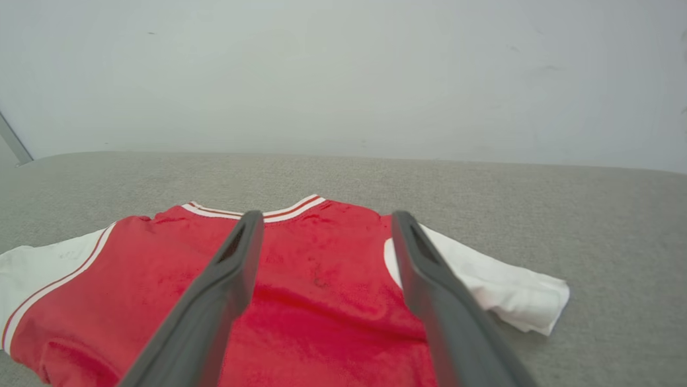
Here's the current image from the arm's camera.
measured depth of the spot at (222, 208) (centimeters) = 34.6
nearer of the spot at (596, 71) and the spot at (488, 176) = spot at (488, 176)
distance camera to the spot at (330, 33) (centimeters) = 49.7
